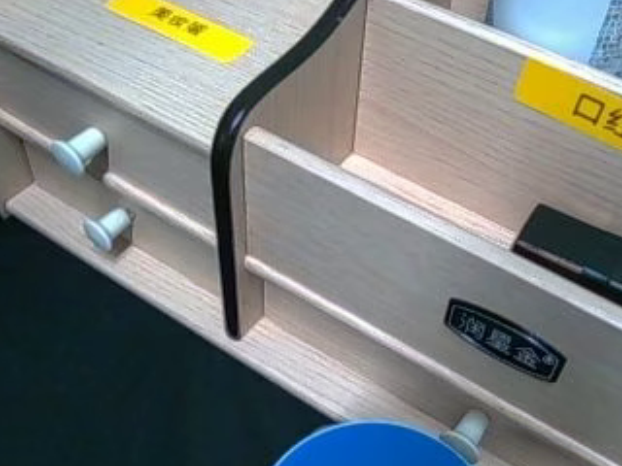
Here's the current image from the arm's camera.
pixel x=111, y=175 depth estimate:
0.246m.
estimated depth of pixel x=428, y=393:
0.219m.
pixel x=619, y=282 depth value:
0.196m.
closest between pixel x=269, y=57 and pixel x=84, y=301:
Pixel x=269, y=57.
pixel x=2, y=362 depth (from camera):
0.248m.
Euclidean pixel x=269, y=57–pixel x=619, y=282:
0.117m.
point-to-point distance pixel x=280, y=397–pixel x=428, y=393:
0.049m.
